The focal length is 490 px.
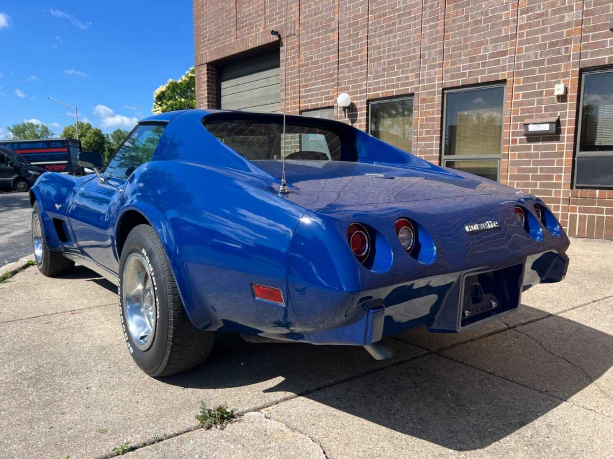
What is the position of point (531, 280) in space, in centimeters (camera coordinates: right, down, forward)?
(114, 26, 249)

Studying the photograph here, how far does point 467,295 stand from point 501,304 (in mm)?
277

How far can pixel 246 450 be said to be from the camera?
1.87 meters

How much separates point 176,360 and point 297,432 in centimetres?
71

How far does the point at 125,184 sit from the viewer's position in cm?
282

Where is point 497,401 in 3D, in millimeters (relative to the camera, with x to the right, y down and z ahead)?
(874, 790, 2264)

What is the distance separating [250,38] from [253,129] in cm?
936

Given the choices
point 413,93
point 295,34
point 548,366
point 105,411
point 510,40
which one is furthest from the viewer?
point 295,34

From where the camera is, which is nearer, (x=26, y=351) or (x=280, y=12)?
(x=26, y=351)

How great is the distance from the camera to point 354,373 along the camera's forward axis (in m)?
2.57

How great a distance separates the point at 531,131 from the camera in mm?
7027

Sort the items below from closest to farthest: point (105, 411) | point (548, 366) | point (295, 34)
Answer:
point (105, 411), point (548, 366), point (295, 34)

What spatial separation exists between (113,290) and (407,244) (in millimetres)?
3074

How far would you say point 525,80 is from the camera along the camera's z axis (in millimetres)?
7109

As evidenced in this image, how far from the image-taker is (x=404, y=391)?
7.79 feet

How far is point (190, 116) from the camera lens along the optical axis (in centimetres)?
278

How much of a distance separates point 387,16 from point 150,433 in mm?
8381

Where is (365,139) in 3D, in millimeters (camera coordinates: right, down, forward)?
(431, -654, 3592)

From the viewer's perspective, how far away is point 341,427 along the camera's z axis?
2.04 m

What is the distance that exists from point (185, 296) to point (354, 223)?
873 mm

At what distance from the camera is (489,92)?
7633mm

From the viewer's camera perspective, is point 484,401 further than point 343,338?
Yes

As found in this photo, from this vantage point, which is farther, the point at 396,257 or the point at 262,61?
the point at 262,61
